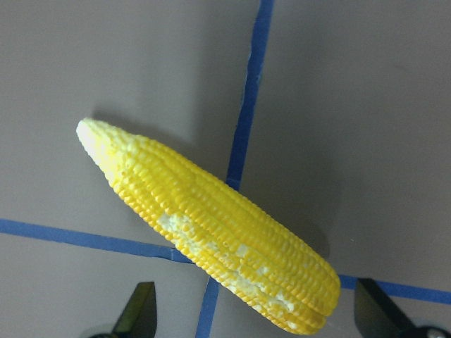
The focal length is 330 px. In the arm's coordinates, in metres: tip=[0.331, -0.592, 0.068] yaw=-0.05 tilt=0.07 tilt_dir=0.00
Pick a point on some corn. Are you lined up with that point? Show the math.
Corn: pixel (246, 250)
Going straight down, the gripper lands at: (247, 269)
Gap right in the image ≈ 0.000 m
Gap up in the image ≈ 0.010 m
Image right, in the arm's axes = (cos(yaw), sin(yaw)) = (cos(-0.05), sin(-0.05)) = (0.999, -0.050)
Image up, in the arm's axes = (-sin(yaw), cos(yaw)) = (0.050, 0.999)
Move = gap right · image right + gap up · image up = 0.000 · (0.999, -0.050) + 0.010 · (0.050, 0.999) = (0.001, 0.010) m
Target = tip + move = (0.331, -0.592) + (0.001, 0.010) = (0.332, -0.582) m
Length of the move = √(0.001² + 0.010²) = 0.010 m
Lined up (within 0.02 m)? 0.010 < 0.02, so yes
